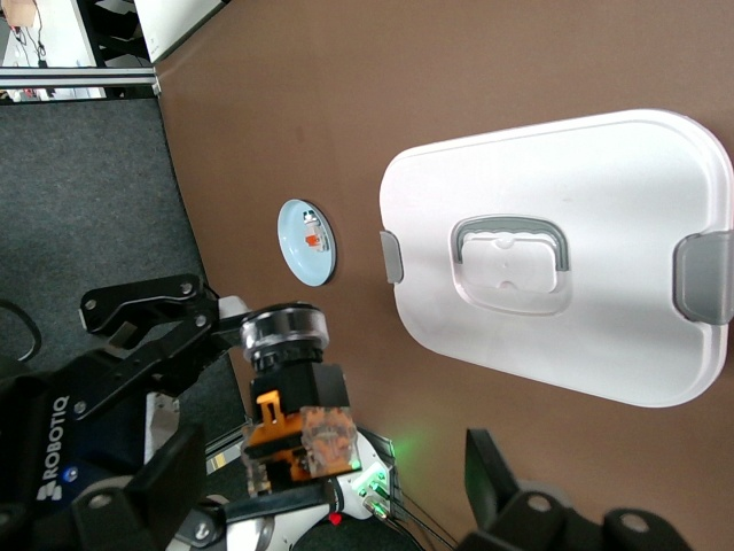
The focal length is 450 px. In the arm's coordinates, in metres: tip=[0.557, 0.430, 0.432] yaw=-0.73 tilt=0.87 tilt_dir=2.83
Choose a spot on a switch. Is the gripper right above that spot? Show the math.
Switch: pixel (299, 403)
Where the gripper would land: (621, 248)
Offset right in the picture ≈ -0.051 m
Offset up in the picture ≈ -0.023 m
Picture right, in the arm's axes = (cos(yaw), sin(yaw)) = (cos(-0.73), sin(-0.73)) = (0.745, -0.667)
Picture up, in the arm's axes = (-sin(yaw), cos(yaw)) = (0.667, 0.745)
Move = offset right · picture right + offset up · picture up = -0.051 · (0.745, -0.667) + (-0.023) · (0.667, 0.745) = (-0.053, 0.017) m
Goal = tip + move = (0.557, 0.430) + (-0.053, 0.017) = (0.504, 0.447) m
Length of the move = √((-0.053)² + 0.017²) = 0.056 m
Lined up (within 0.02 m)? 0.056 ≥ 0.02, so no
